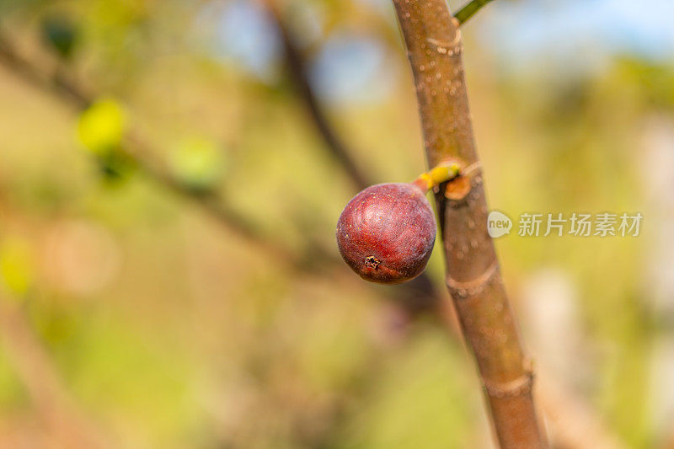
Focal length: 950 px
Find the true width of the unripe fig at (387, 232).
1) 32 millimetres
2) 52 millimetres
1
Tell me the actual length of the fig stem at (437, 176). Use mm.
15 millimetres
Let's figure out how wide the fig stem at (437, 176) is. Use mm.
5 millimetres
